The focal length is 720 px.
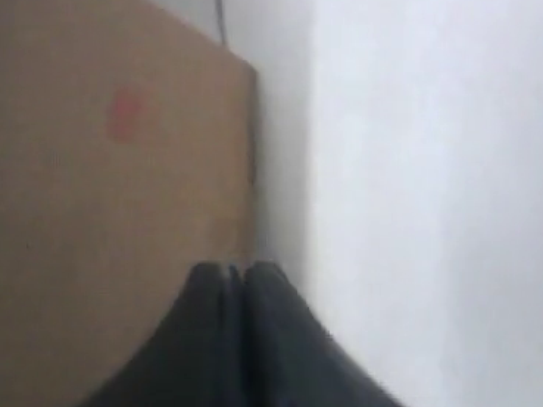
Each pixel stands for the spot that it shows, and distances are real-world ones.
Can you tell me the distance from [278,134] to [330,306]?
2.92 inches

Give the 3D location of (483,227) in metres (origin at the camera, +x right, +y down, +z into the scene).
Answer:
(0.080, 0.009, 0.278)

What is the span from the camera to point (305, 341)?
0.092 metres

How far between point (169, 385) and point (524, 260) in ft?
0.719

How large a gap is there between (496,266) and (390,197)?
1.84 inches

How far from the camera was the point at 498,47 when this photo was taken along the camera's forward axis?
0.902 ft

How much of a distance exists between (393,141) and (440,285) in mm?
59

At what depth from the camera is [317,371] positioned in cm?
8.5

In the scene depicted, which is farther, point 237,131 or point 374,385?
point 237,131

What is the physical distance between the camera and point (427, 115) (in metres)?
0.285

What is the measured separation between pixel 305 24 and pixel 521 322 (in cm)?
14.4

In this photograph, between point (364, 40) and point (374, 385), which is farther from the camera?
point (364, 40)

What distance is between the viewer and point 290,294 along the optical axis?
10.7 centimetres

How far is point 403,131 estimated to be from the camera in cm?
28.8

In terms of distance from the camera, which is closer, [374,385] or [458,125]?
[374,385]

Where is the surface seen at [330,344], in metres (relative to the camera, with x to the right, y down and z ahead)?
(0.007, 0.018, 0.093)

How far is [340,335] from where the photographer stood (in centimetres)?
29.6

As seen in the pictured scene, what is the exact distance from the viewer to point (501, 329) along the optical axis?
275 mm

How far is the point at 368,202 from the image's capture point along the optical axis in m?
0.293

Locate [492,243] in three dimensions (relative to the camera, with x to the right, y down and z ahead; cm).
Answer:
(8.2, 1.5, 27.6)
